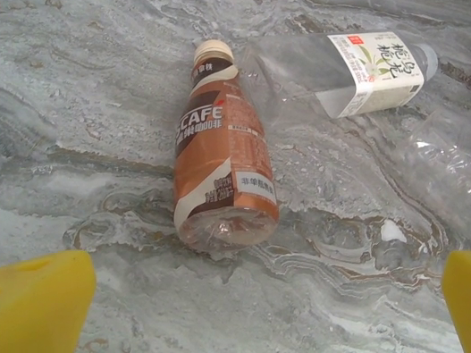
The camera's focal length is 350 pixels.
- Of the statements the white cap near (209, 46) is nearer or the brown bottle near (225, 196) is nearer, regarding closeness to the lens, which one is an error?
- the white cap is nearer
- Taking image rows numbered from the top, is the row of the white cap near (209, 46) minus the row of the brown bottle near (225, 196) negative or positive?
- negative
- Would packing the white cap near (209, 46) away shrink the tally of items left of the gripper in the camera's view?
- yes
